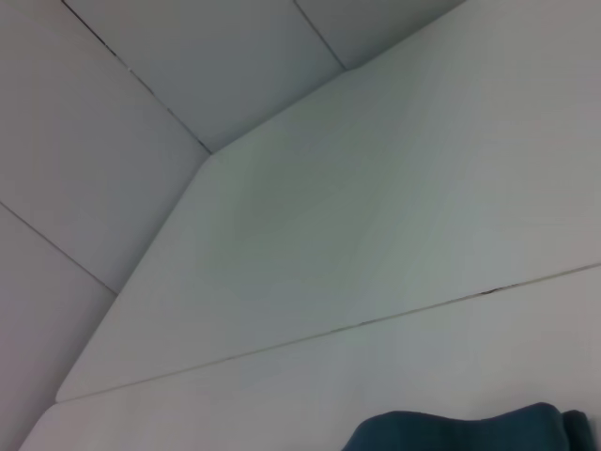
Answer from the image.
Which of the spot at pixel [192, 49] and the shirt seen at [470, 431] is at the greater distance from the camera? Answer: the spot at pixel [192, 49]
